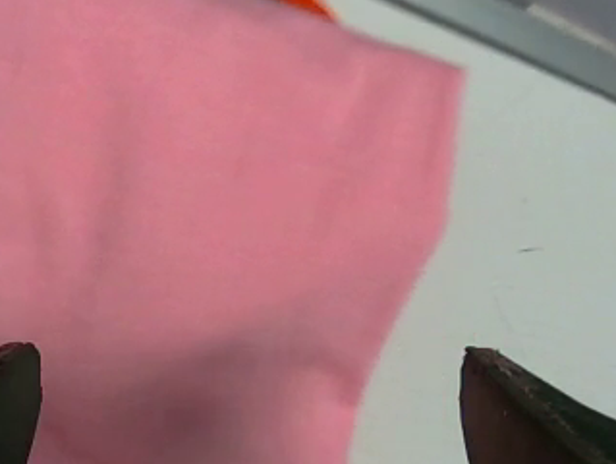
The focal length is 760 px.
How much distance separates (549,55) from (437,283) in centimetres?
12.8

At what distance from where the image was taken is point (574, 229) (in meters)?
0.36

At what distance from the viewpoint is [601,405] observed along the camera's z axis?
36.1cm

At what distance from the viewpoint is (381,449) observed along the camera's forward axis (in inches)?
11.92

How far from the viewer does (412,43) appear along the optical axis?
0.32 meters

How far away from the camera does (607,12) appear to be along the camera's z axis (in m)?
0.37

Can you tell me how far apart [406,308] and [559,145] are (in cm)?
11.3

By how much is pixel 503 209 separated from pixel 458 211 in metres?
0.02

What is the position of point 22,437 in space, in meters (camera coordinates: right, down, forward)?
(-0.054, 0.039, 0.138)

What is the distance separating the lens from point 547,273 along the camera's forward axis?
35.0 cm

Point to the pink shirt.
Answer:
(18, 192)

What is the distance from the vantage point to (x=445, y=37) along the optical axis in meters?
0.33

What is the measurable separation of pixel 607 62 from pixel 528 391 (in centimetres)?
31.5

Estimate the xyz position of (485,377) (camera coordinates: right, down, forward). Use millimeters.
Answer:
(30, 25, 130)

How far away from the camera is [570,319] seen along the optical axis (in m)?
0.35
